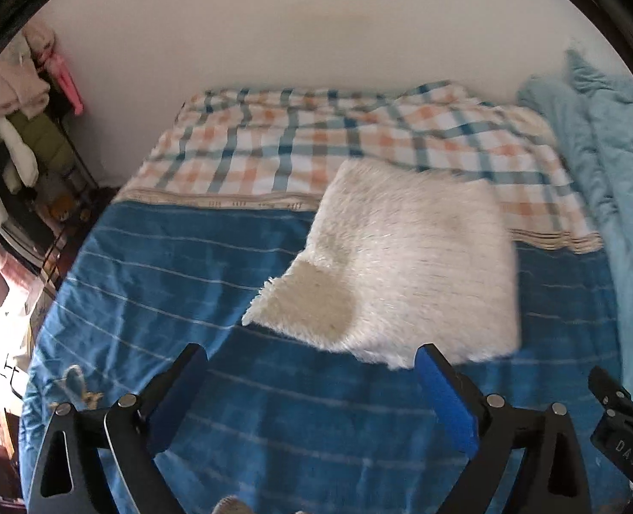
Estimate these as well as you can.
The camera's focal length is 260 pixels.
Point to the fluffy cream-white garment.
[406, 261]
How far is the spot at [365, 412] located from the spot at [293, 108]? Answer in a sentence.
The distance of the spot at [365, 412] from the spot at [293, 108] is about 62.6 cm.
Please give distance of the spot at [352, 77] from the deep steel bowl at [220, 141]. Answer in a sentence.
I'd need a view that shows the deep steel bowl, and this one doesn't.
The checked sheet at [308, 137] — depth? Answer in a sentence.
Seen from the camera, the checked sheet at [308, 137] lies at a depth of 48.4 cm.
Do you see a blue striped bedspread anywhere? Answer yes or no.
yes
